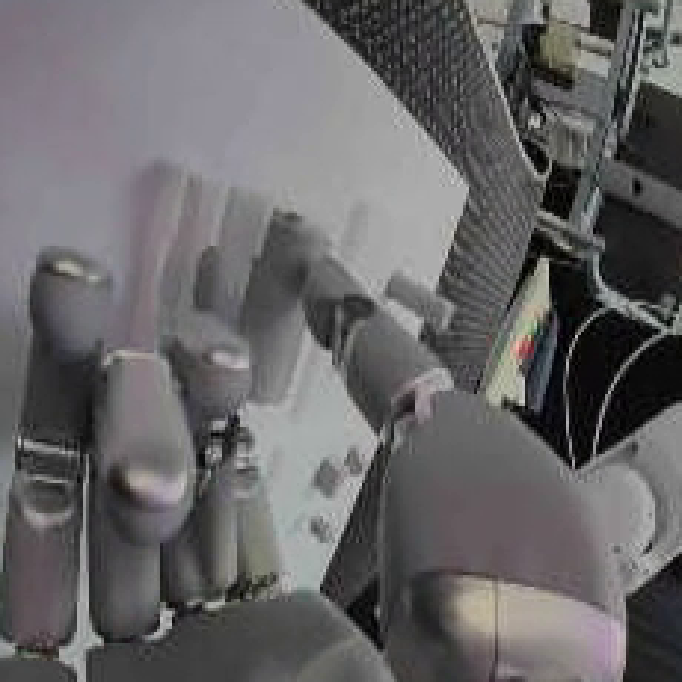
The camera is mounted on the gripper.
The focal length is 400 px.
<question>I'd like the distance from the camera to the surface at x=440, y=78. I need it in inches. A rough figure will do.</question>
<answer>9</answer>
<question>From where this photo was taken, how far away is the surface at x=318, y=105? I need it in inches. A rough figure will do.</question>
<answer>6</answer>
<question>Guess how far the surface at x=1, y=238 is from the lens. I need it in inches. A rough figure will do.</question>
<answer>3</answer>
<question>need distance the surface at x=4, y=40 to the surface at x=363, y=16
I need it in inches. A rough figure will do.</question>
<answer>6</answer>
